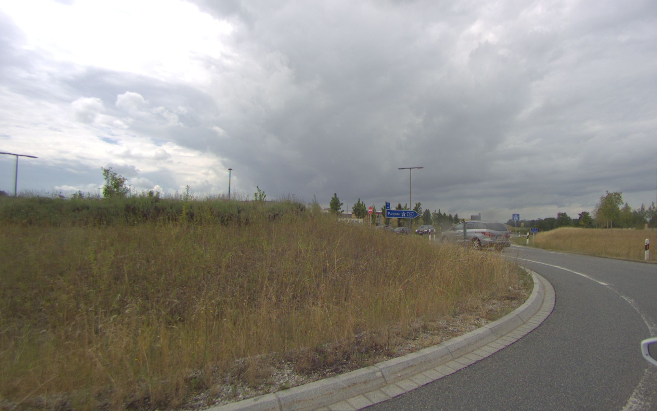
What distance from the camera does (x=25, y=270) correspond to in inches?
201

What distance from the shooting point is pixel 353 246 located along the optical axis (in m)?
8.62

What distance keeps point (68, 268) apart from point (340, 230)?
691 centimetres

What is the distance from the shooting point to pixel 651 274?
9742 mm

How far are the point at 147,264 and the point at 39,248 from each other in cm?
242

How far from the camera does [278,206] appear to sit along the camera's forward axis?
1177 cm

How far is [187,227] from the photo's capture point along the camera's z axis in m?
8.05

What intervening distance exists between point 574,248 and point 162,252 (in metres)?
21.4

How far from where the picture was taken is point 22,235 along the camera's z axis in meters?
6.67

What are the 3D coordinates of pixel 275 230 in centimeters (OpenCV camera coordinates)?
(-152, 60, 924)

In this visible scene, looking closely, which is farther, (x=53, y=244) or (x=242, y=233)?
(x=242, y=233)

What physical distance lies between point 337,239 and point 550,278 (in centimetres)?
537

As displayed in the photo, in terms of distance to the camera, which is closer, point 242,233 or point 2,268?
point 2,268

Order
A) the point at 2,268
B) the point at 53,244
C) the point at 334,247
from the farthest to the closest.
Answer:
1. the point at 334,247
2. the point at 53,244
3. the point at 2,268

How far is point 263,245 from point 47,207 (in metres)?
5.94

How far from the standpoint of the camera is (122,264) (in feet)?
17.9

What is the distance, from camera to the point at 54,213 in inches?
331

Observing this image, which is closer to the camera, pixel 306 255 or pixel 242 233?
pixel 306 255

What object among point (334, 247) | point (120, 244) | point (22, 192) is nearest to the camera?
point (120, 244)

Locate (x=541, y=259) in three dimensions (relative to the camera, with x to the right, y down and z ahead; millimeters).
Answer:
(7980, 1870, 12741)

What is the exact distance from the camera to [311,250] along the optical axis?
724 centimetres

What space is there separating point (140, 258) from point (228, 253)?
1.69 metres

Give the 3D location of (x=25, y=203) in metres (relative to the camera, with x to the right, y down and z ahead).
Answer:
(-7.70, -0.11, 8.50)
